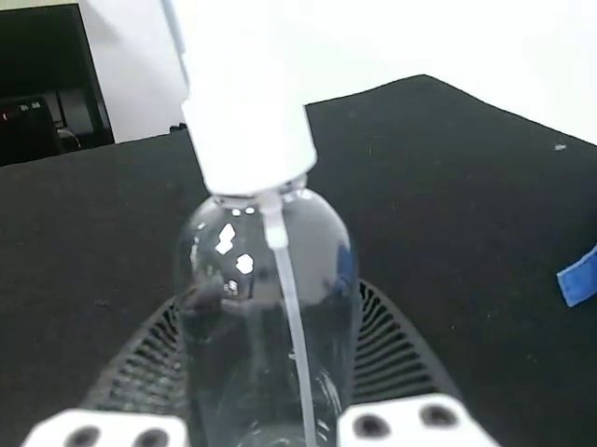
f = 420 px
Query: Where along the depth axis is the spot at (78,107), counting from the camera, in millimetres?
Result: approx. 1293 mm
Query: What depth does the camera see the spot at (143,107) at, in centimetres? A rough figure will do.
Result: approx. 134 cm
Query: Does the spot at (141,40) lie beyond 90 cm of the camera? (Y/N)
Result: Y
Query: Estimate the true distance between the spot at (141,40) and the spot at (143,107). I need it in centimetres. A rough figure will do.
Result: approx. 20 cm
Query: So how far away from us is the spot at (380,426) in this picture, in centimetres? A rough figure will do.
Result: approx. 8 cm
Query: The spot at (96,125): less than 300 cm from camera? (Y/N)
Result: Y
